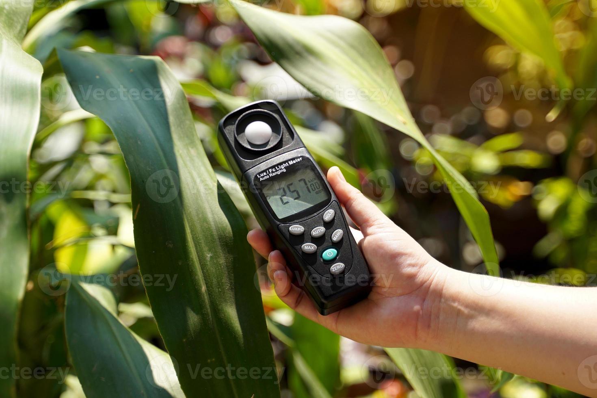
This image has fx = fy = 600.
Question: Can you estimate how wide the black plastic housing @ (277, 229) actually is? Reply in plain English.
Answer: The real width of the black plastic housing @ (277, 229) is roughly 2.0 inches.

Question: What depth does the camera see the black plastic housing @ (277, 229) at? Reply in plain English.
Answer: The black plastic housing @ (277, 229) is at a depth of 15.3 inches.

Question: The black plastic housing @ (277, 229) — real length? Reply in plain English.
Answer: In real life, the black plastic housing @ (277, 229) is about 5.9 inches long.

